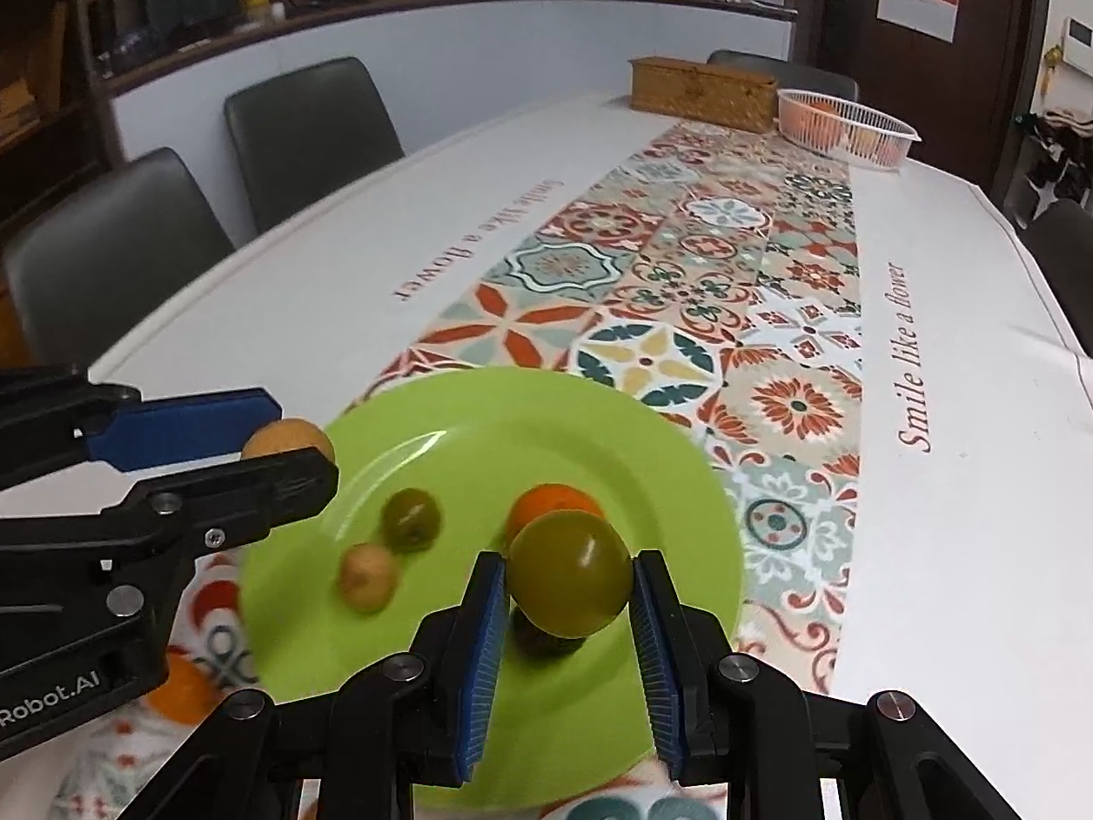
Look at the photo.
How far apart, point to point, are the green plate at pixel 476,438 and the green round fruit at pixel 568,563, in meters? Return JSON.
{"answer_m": 0.177}
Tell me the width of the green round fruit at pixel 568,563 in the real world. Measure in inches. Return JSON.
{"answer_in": 1.0}
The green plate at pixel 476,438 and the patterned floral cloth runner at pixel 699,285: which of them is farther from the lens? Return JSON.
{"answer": "patterned floral cloth runner"}
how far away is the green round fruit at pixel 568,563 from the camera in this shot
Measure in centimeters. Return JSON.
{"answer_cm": 10.4}
